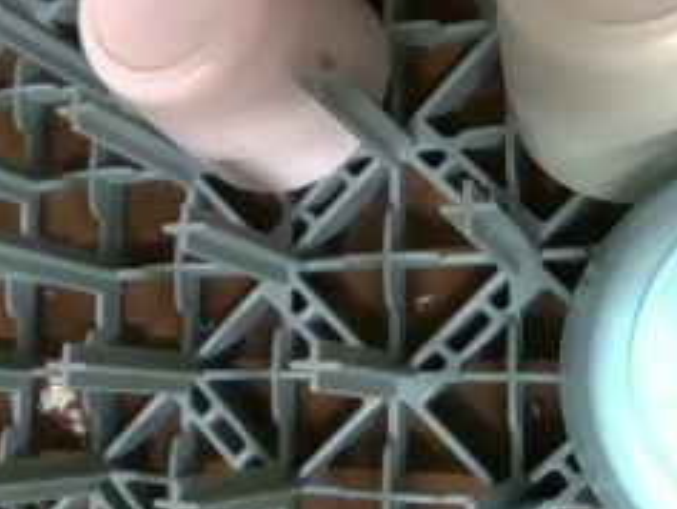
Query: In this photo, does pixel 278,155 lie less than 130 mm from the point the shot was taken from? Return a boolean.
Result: false
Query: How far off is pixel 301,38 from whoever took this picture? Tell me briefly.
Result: Approximately 254 mm.
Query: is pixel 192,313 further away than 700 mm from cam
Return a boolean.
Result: false
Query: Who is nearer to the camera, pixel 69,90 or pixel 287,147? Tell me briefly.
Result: Pixel 287,147 is the nearer one.
